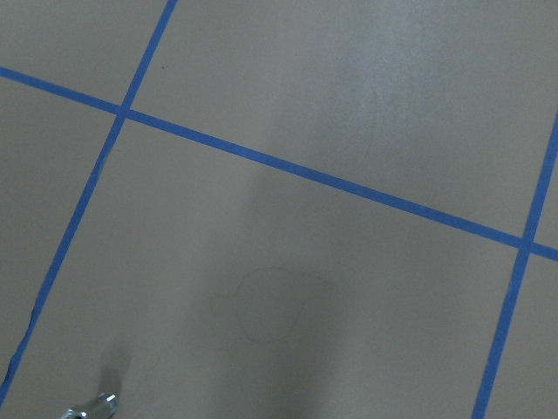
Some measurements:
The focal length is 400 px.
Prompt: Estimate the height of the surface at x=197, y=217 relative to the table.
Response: 0.0 in

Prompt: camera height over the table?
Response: 14.7 in

